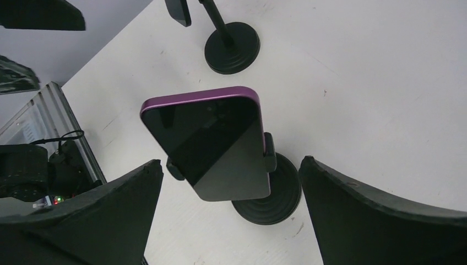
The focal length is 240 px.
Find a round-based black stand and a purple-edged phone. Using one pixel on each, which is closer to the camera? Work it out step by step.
Round-based black stand: at (266, 211), depth ~ 34.5 cm
Purple-edged phone: at (203, 124), depth ~ 13.7 cm
Comparison: 13.7 < 34.5
Closer to the camera: purple-edged phone
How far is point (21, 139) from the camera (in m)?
0.57
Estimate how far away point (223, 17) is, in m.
0.51
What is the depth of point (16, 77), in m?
0.14
